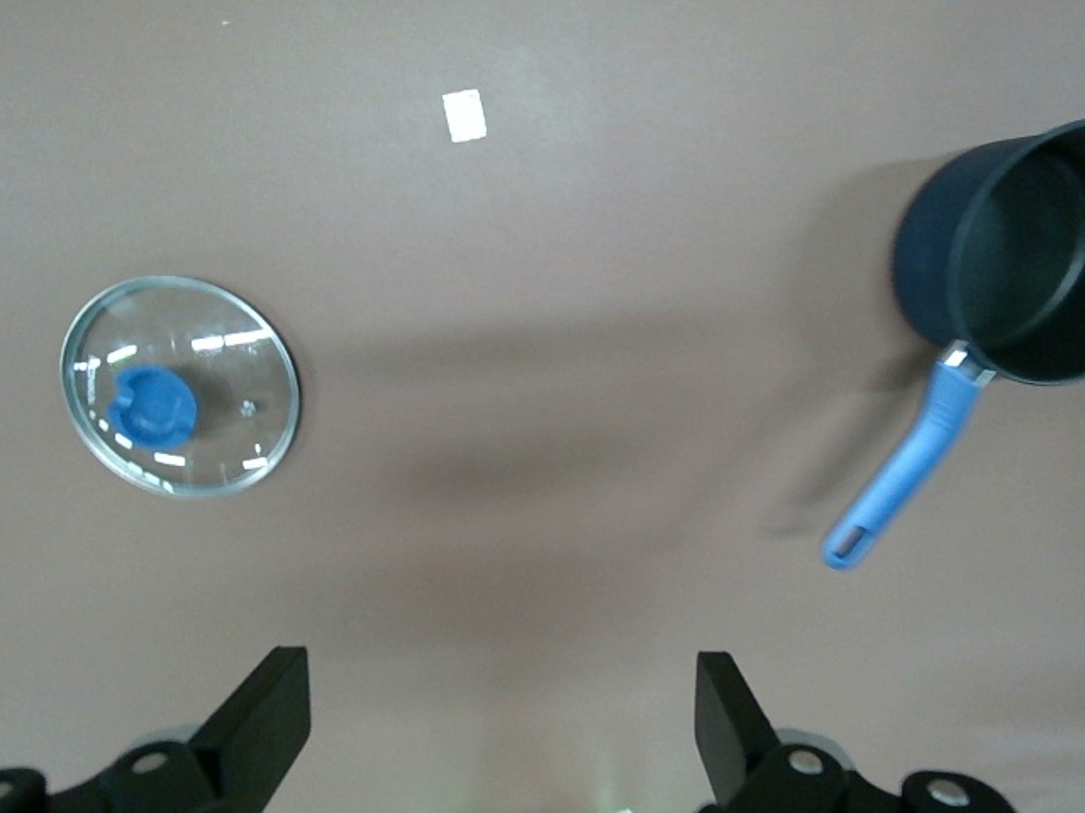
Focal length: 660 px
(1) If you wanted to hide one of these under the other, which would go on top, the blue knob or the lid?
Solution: The lid
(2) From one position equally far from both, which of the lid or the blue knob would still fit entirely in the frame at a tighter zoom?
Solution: The blue knob
